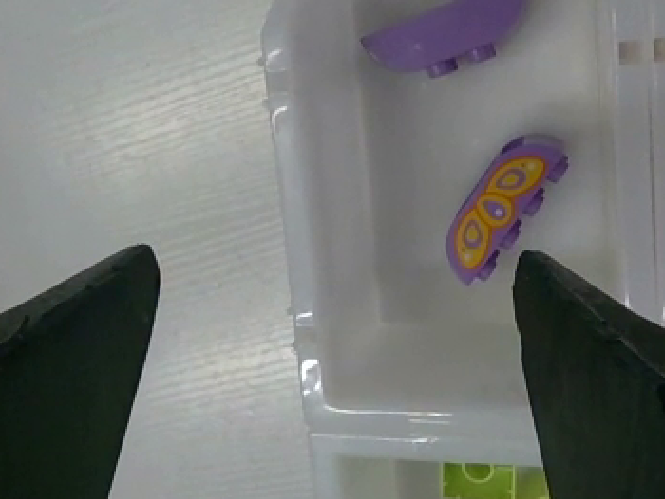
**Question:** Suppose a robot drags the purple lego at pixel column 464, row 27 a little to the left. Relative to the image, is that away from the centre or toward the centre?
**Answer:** toward the centre

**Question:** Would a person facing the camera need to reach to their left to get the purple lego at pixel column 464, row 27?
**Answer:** yes

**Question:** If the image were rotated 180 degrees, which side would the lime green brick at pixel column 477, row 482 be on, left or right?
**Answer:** left

